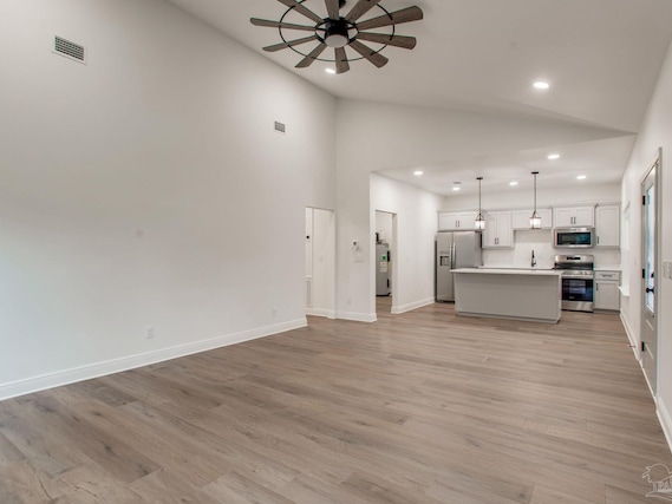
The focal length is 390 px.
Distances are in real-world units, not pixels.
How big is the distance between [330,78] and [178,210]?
3253 mm

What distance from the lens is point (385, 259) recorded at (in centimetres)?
1062

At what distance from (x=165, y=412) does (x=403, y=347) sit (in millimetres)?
3069

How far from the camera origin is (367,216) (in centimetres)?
700

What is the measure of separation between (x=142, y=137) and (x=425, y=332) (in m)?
4.73

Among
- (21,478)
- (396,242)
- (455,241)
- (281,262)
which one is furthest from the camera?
(455,241)

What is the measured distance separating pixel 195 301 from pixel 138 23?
322 centimetres

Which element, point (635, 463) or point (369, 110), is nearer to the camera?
point (635, 463)

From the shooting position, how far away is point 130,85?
4192 millimetres

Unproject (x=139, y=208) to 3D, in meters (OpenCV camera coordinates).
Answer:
(-2.17, -0.48, 4.29)

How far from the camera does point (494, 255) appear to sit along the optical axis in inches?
383

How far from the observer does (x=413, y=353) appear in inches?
192

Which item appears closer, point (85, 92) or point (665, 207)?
point (665, 207)

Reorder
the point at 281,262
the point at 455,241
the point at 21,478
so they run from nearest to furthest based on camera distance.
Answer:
the point at 21,478
the point at 281,262
the point at 455,241

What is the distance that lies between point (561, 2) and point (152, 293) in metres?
4.62

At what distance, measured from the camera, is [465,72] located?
4419mm

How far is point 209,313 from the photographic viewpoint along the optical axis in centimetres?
505

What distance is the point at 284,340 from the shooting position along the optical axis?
5576 millimetres

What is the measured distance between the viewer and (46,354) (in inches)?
142

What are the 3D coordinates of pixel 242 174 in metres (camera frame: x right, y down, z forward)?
(-1.32, -1.10, 5.49)

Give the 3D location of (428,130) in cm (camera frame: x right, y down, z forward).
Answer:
(148, -196, 633)

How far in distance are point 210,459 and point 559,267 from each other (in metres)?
8.62

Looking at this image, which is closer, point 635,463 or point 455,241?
point 635,463
